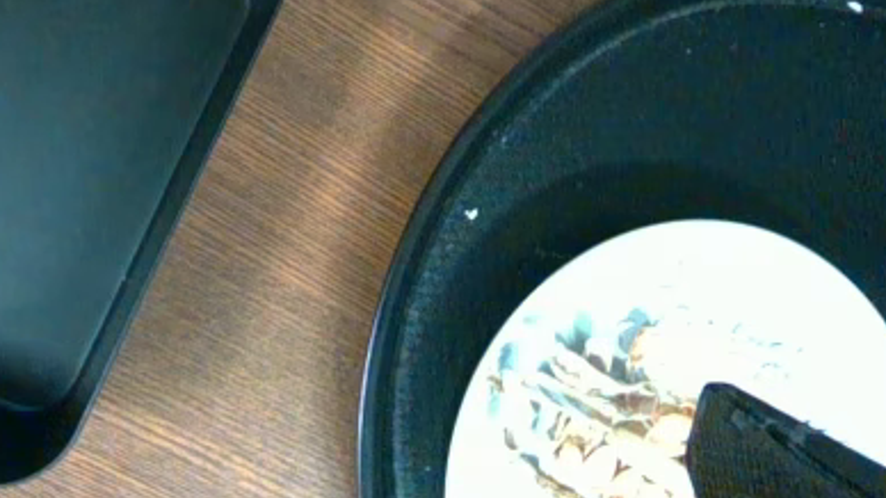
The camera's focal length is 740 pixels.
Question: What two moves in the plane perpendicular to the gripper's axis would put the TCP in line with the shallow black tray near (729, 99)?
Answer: right: 0.154 meters; down: 0.031 meters

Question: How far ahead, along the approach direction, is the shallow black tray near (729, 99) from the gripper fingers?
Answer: 0.200 meters

